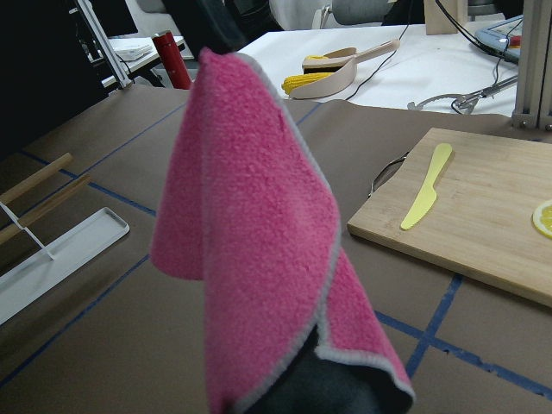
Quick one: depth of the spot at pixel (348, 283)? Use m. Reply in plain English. The depth of the spot at pixel (348, 283) is 0.166m.
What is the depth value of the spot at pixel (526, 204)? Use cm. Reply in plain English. The camera is separated from the spot at pixel (526, 204) by 45.6cm.
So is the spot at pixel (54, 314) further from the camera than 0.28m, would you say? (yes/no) yes
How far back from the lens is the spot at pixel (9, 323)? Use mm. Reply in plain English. Looking through the camera, the spot at pixel (9, 323) is about 577mm away.
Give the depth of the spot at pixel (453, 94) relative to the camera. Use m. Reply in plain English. Measured from the camera, the spot at pixel (453, 94) is 0.877m away.
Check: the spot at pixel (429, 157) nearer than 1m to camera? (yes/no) yes
